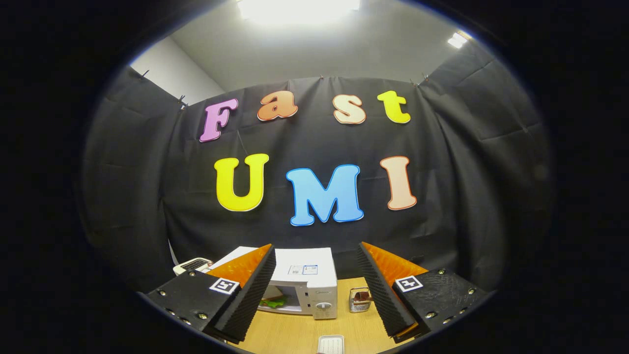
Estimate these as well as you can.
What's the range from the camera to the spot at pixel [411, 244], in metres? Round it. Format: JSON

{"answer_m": 0.66}

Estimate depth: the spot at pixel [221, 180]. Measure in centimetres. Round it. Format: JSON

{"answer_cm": 70}

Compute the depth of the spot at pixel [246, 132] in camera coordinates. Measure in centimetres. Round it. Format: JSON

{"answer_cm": 74}

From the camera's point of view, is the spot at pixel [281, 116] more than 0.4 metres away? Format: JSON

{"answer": true}

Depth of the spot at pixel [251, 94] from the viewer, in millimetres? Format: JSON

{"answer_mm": 774}

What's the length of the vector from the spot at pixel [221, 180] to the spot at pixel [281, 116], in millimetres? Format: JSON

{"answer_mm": 482}

